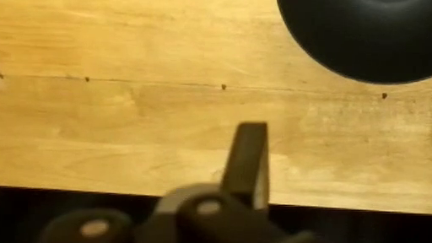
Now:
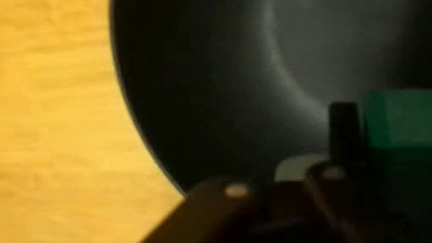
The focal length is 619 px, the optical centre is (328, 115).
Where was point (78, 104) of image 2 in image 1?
out of view
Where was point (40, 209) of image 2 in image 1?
[171, 38]
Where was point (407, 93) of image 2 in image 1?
moved
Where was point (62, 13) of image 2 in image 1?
out of view
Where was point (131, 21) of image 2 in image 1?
out of view
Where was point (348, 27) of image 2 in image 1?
out of view
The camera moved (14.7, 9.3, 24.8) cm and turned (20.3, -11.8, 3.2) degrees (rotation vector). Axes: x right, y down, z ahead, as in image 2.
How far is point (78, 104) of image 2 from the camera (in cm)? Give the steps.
Match in image 1: out of view, so can't triangulate
Depth: about 34.5 cm
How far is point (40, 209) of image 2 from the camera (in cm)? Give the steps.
Match in image 1: (171, 38)
Lens distortion: small
With the camera's turn undone = (171, 38) rotated by (-20.3, 11.8, -3.2) degrees = (303, 265)
Parallax in x = 303 - 40 = 263 px
Pixels from centre = 303 - 328 = -25 px
Depth = (focal length * move right - pixels from centre * move ahead) / parallax = (619 * 14.7 - (-25) * 24.8) / 263 = (9099.3 - (-620)) / 263 = 9719.3 / 263 = 37.0 cm
